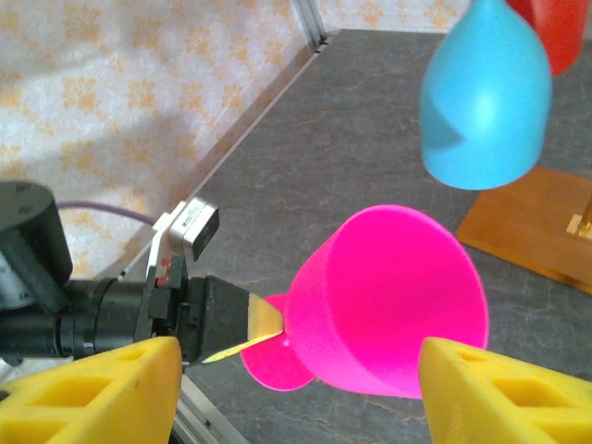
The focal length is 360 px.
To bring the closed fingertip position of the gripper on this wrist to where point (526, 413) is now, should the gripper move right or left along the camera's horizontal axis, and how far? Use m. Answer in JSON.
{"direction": "right", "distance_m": 0.037}

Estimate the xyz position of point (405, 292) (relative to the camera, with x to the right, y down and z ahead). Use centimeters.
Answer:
(5.8, 4.0, 19.6)

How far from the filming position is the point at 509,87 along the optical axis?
0.647 ft

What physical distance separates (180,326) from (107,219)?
1.475 feet

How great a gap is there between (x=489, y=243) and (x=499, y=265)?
2.7cm

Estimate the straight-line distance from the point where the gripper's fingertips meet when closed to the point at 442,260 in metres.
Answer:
0.116

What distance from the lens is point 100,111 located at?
0.558 meters

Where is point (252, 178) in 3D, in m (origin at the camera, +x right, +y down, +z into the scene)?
(-0.082, -0.070, 0.621)

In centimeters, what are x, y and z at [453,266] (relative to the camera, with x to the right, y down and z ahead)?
(7.7, 2.4, 18.0)

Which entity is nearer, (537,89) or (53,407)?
(53,407)

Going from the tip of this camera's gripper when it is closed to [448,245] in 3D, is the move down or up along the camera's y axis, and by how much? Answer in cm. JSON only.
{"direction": "up", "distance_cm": 2.2}

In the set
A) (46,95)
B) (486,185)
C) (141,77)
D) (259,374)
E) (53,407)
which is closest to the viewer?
(53,407)

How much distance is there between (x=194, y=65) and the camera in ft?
2.133

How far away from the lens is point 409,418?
34.6cm

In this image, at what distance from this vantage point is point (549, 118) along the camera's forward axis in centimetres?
47.3

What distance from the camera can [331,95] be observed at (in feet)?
2.193

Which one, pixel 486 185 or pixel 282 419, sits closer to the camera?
pixel 486 185

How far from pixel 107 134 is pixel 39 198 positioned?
410 millimetres

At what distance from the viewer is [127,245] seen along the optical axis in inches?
26.38

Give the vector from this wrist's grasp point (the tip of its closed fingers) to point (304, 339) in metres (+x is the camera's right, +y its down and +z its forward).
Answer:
(0.002, 0.022, 0.077)

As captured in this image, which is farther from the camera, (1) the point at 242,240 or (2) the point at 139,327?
(1) the point at 242,240

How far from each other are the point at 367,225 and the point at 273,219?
38.0 centimetres

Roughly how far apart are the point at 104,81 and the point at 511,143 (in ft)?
1.855

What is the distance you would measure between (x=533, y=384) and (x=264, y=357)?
23.0 cm

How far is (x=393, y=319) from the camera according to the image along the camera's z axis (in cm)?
19.7

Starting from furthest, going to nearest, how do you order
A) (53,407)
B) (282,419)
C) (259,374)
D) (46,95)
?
1. (46,95)
2. (282,419)
3. (259,374)
4. (53,407)

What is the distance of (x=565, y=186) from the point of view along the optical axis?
39.5 centimetres
